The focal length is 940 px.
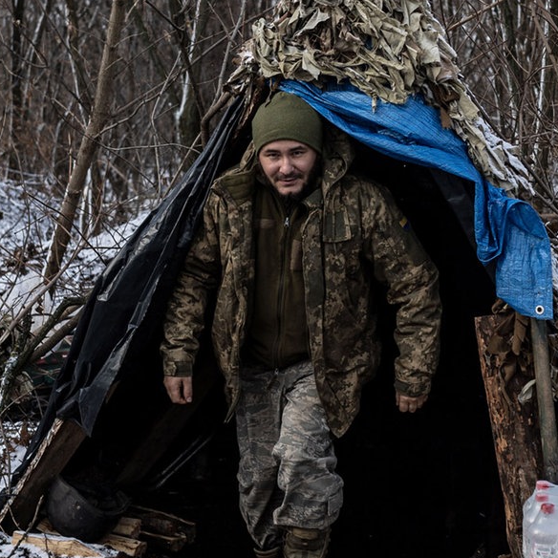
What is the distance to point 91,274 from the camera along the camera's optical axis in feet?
22.6

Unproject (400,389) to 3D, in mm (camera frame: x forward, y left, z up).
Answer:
(4037, -523, -474)

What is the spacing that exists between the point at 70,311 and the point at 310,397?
2247mm

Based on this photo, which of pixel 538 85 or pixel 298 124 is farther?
pixel 538 85

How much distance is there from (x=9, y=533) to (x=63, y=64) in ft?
24.7

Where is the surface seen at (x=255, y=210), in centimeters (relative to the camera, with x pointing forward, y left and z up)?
(407, 10, 30)

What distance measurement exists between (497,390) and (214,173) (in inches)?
60.4

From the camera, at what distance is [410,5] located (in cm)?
399

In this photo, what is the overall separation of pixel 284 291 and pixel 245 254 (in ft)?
0.78

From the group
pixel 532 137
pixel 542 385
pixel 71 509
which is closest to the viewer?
pixel 542 385

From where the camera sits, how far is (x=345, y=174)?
3.95 metres

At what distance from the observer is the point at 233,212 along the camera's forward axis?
13.2 feet

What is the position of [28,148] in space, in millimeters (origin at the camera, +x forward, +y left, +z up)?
(10391, 2791, 1452)

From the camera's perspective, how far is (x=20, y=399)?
5063mm

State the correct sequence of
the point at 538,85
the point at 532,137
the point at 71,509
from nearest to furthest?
the point at 71,509
the point at 532,137
the point at 538,85

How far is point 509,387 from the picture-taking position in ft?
12.8

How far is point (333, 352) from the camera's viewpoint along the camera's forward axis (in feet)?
13.2

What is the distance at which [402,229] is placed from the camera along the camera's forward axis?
157 inches

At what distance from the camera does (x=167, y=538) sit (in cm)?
471

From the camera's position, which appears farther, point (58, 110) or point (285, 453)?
point (58, 110)

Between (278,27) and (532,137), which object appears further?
(532,137)

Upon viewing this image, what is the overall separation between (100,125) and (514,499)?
3043 millimetres

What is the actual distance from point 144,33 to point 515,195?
4.51 meters
